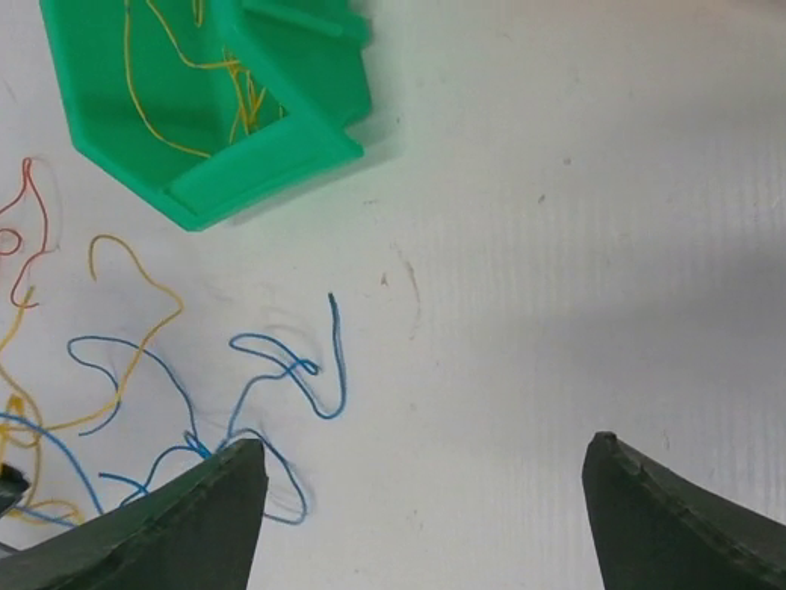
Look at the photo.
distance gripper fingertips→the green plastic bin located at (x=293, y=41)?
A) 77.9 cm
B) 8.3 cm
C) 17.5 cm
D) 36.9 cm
C
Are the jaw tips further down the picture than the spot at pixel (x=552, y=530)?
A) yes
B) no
B
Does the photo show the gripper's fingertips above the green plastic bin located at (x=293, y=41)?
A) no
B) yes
A
